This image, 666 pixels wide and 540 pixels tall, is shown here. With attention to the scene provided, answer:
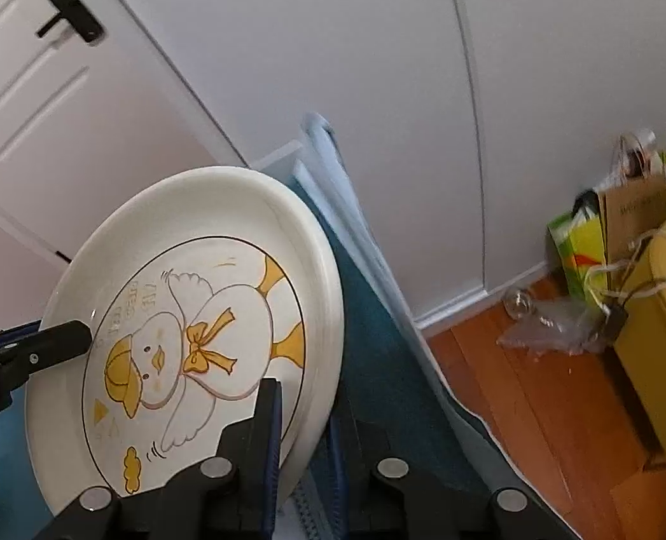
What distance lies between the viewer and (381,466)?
0.08 m

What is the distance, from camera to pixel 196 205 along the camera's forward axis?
18.4 centimetres

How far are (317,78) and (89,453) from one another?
41.2cm

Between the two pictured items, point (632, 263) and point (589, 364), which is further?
point (589, 364)

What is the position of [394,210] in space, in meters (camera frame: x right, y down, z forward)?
(0.096, -0.094, 0.607)

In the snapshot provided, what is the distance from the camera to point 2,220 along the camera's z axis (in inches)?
43.31

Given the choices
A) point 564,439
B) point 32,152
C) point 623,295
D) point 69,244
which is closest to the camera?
point 623,295

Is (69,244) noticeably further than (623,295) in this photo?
Yes

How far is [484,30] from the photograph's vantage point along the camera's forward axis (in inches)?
15.73

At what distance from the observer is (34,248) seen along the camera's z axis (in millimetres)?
1247

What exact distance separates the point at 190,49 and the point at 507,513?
42.5 cm

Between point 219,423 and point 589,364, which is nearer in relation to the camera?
point 219,423

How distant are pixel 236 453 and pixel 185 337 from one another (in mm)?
98

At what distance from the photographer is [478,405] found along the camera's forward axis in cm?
83.9

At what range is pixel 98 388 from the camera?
177mm

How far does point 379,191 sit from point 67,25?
101.0 centimetres

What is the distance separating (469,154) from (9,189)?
145.9cm

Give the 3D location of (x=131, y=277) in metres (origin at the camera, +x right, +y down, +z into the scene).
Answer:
(-0.109, 0.003, 0.193)

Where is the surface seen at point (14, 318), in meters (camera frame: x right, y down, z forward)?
(-1.123, 0.158, 1.040)

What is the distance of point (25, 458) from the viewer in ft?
0.80

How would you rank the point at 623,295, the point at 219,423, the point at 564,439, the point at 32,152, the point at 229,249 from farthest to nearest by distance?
the point at 32,152 → the point at 564,439 → the point at 623,295 → the point at 229,249 → the point at 219,423

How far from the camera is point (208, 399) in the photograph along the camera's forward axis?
0.504 feet

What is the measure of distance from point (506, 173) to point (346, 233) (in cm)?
51.4
